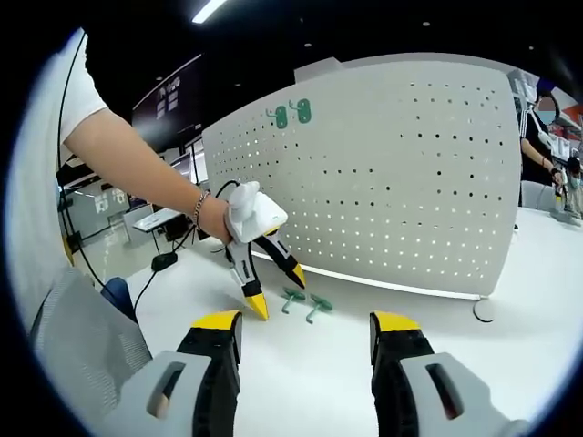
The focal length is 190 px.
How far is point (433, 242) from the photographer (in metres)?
0.245

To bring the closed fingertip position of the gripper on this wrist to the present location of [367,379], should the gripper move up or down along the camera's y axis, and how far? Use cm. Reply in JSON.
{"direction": "down", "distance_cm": 12.6}

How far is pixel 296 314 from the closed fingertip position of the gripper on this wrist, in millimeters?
186

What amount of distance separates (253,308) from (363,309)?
0.568 feet

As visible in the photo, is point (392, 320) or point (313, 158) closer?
point (392, 320)

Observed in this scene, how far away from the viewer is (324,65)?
2.194 meters

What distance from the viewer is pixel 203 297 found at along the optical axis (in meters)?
0.342

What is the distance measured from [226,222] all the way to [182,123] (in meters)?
0.626

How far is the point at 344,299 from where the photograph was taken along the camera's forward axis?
310 mm

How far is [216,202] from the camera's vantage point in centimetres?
28.5

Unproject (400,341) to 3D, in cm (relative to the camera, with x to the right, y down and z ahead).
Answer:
(4.5, 5.5, 6.8)

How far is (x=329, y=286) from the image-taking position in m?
0.351

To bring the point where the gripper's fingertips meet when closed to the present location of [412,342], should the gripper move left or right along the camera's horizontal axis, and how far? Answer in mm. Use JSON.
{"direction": "right", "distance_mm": 39}

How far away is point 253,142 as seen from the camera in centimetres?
37.8

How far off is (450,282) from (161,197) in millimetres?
480

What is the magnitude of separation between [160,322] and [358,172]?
0.449 m

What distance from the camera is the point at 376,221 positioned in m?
0.291

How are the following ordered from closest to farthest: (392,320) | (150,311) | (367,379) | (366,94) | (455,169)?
1. (392,320)
2. (367,379)
3. (455,169)
4. (366,94)
5. (150,311)

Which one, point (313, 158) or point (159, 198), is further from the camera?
point (313, 158)

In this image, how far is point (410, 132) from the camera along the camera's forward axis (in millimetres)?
214

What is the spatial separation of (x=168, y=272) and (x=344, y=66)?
322.2 centimetres

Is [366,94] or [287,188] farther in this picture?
[287,188]

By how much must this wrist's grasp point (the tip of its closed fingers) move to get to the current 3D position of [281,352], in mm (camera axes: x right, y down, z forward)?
(-39, 119, 90)

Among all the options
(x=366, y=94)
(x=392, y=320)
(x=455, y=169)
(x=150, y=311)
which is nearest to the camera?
(x=392, y=320)

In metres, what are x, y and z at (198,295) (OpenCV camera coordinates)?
(-0.222, 0.153, 0.348)

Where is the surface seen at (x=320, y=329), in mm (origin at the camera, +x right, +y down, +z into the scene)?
(27, 155, 253)

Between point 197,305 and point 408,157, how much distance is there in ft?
1.467
